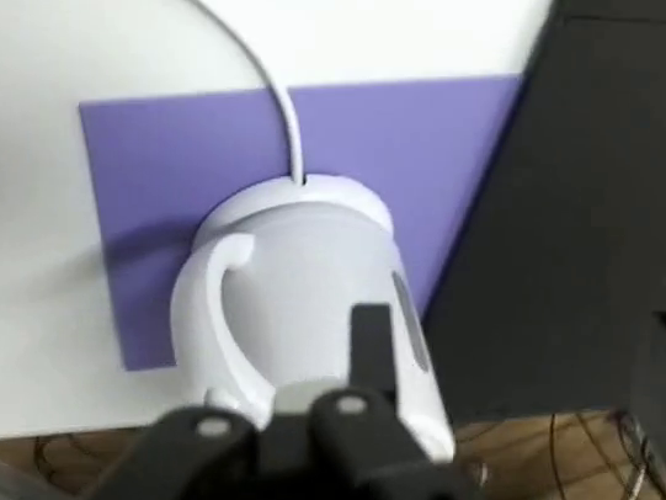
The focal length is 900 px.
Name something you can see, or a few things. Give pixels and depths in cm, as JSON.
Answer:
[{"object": "purple mat", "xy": [184, 145], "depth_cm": 52.1}, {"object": "kettle", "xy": [313, 286], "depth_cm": 50.1}]

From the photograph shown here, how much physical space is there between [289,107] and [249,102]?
23 millimetres

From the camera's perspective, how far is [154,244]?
57.9 centimetres

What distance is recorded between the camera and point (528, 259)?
0.665 meters

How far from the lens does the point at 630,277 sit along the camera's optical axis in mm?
710

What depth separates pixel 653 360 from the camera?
160mm

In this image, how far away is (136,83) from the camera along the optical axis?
1.586 feet

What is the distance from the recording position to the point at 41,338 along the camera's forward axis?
0.628 m

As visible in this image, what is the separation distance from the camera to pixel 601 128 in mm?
575

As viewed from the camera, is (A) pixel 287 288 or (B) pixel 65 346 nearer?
(A) pixel 287 288

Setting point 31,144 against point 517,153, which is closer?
point 31,144

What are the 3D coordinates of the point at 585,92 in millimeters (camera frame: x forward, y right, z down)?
(547, 154, -96)

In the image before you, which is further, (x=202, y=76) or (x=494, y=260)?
(x=494, y=260)

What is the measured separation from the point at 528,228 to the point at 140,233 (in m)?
0.268

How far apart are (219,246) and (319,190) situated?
0.281 ft

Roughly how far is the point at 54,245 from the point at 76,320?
0.079m

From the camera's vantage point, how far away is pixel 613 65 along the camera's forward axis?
21.05 inches

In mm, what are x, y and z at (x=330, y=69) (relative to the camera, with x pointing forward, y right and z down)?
(501, -1, -100)
